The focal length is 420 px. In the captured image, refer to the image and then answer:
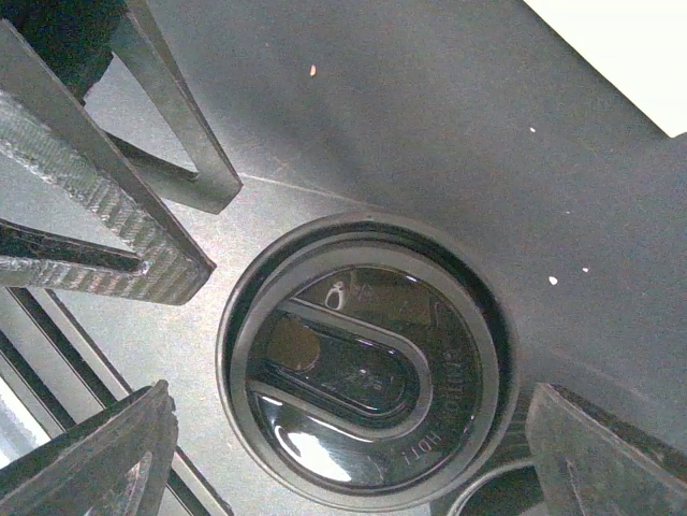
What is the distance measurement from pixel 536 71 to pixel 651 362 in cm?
16.5

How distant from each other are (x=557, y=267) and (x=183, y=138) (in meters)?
0.192

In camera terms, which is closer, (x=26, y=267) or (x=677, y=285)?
(x=26, y=267)

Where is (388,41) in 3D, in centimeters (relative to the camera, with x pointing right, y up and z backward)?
(2.6, 11.6, -22.3)

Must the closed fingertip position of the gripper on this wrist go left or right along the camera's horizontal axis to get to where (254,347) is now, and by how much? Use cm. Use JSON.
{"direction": "left", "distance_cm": 2.5}

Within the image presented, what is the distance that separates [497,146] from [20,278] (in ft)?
0.692

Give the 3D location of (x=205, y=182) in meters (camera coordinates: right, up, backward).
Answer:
(-0.047, 0.027, -0.148)

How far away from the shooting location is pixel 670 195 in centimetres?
21.5

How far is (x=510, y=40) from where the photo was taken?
0.217 meters

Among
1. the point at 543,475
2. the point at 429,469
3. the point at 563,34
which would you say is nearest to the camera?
the point at 543,475

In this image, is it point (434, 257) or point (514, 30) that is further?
point (514, 30)

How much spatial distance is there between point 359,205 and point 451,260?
0.115 m

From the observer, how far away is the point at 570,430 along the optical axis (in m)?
0.076

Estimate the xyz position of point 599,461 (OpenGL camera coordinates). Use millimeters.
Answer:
(43, -33, -68)

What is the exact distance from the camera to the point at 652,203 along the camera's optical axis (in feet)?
0.708

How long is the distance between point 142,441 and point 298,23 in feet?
0.719

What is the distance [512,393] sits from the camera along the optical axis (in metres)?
0.113

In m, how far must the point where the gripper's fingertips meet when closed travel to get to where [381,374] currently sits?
0.018

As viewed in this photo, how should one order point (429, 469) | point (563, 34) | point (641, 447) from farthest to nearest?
1. point (563, 34)
2. point (429, 469)
3. point (641, 447)

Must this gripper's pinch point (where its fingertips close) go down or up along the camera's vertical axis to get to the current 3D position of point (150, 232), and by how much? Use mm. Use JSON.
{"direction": "up", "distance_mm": 39}

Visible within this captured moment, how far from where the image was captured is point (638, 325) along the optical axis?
0.220 meters

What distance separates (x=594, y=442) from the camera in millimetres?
69

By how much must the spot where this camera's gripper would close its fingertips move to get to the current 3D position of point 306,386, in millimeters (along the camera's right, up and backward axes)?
(-12, -1, -18)

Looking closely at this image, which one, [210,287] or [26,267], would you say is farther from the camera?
[210,287]

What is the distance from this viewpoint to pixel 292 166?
231 millimetres

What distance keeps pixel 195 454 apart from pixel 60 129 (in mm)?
220

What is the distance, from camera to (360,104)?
0.226 m
